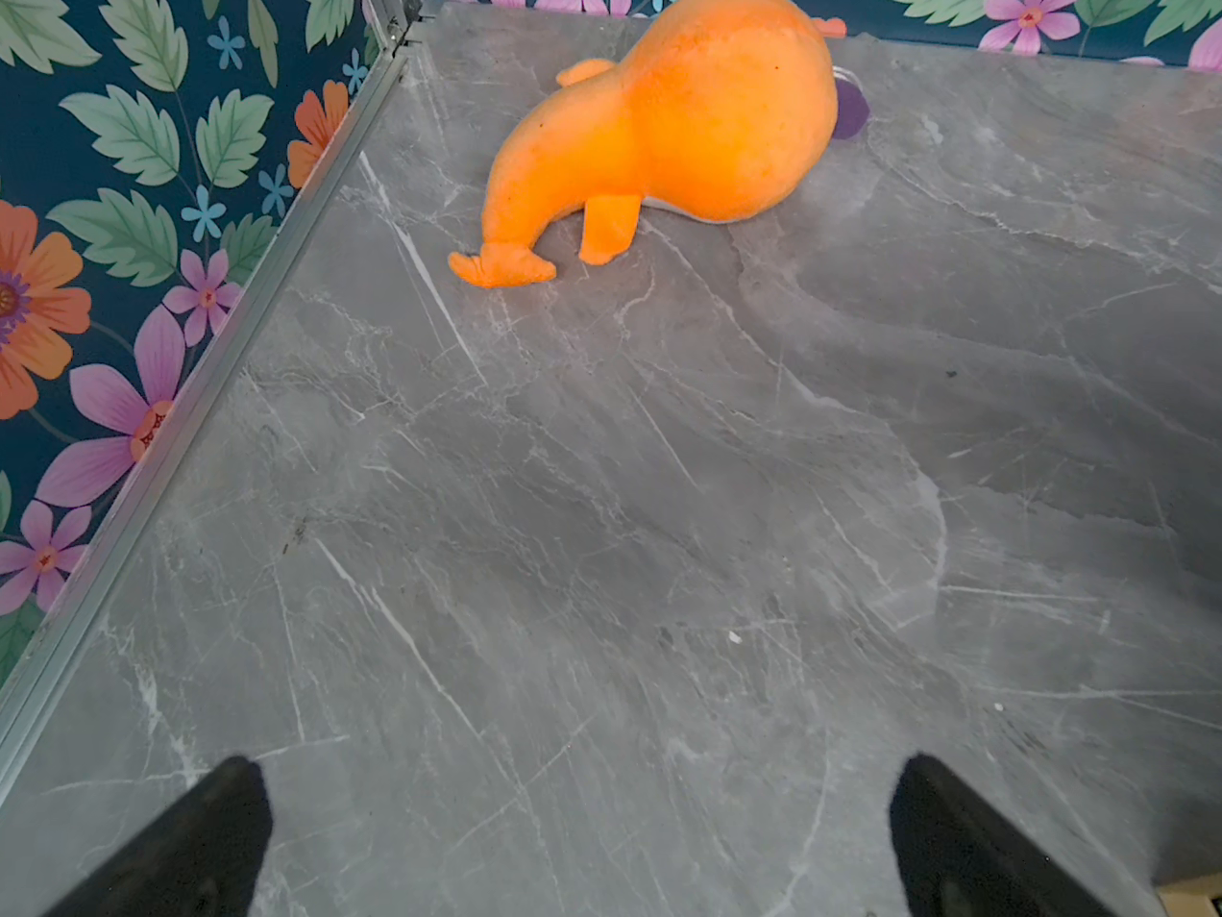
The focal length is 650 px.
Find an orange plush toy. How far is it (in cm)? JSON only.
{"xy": [694, 128], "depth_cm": 32.6}
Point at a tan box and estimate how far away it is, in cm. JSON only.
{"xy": [1187, 897], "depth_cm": 22.3}
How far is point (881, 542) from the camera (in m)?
0.298
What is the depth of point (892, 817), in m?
0.100
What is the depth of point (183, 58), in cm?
38.4
